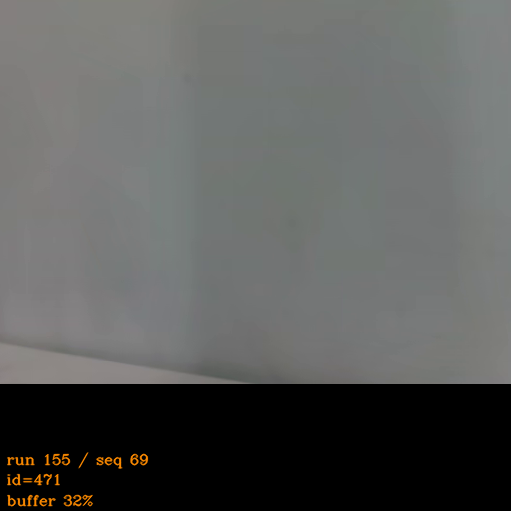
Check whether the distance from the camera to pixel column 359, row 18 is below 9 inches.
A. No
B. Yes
A

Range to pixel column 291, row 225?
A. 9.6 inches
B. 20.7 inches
B

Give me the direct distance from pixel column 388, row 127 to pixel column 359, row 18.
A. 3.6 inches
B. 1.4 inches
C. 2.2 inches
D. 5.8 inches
A

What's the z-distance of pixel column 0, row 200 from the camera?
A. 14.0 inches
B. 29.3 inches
B

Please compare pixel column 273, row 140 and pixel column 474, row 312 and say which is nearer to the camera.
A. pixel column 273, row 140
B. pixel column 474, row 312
B

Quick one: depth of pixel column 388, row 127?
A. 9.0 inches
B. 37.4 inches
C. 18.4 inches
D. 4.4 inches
C

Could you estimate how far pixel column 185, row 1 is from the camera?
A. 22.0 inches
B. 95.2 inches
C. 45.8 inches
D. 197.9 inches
A

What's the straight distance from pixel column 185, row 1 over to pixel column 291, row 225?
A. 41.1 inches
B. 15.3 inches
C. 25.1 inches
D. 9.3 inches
D

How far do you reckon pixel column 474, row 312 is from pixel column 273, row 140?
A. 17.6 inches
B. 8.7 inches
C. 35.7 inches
B

